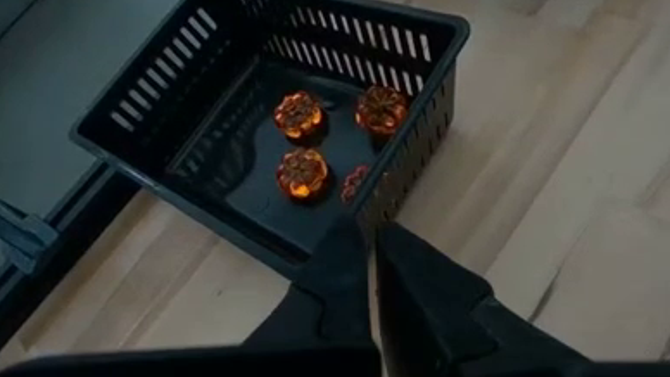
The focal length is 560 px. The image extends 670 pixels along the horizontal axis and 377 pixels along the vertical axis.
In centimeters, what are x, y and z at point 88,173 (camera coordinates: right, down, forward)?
(-12.7, -0.8, 29.0)

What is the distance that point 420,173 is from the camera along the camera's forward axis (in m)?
0.238

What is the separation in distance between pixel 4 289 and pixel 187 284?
0.094 meters

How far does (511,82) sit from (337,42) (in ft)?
0.265

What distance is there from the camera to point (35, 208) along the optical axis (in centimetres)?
161.4

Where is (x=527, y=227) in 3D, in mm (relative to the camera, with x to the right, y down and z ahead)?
(73, 15, 211)

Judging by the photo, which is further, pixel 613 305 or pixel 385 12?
pixel 385 12

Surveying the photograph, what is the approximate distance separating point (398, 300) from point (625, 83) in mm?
184

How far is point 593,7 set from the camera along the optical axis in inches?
9.68

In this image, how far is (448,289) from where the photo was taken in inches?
3.07

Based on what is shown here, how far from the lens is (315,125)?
0.856 feet

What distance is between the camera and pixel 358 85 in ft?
0.895

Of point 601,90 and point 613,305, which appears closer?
point 613,305

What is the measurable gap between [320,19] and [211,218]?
107 mm

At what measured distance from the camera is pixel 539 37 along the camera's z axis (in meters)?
0.250

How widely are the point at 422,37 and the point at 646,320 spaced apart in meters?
0.127

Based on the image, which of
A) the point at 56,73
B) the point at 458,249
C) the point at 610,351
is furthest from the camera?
the point at 56,73

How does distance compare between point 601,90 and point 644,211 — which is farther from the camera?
point 601,90

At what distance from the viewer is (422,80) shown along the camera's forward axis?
9.49 inches

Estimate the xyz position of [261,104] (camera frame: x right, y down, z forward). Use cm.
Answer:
(-3.9, -4.4, 29.4)

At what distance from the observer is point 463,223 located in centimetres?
22.2

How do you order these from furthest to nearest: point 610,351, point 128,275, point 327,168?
1. point 128,275
2. point 327,168
3. point 610,351

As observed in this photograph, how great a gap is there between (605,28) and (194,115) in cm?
20.4
